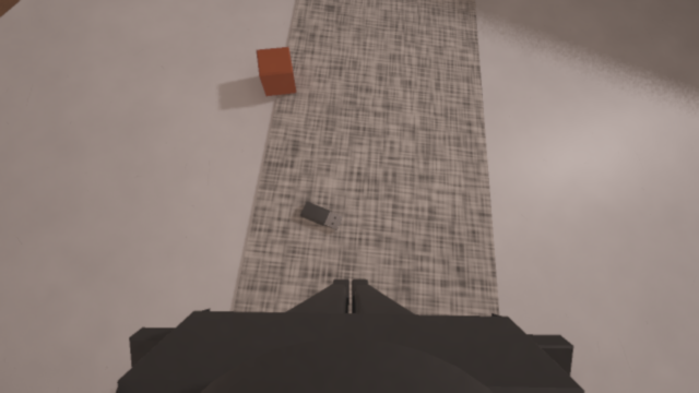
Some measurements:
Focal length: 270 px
<question>How far do the fingertips need to slide left or right to match up with the USB stick, in millimeters?</question>
<answer>left by 26</answer>
<question>does the cube fall within 150 mm of gripper tips
Yes or no?</question>
<answer>No.</answer>
<question>After going 200 mm forward, am I still short of the USB stick? Yes or no?</question>
<answer>No.</answer>
<question>how far is the surface at (114, 242) away from the gripper tips
Answer in millimeters.</question>
<answer>211</answer>
<question>Sideways move to line up with the surface at (476, 156), please. Answer in millimeters.</question>
<answer>right by 122</answer>
<question>Would you say the surface at (252, 20) is less than 700 mm from the gripper's fingertips? Yes or no?</question>
<answer>Yes.</answer>
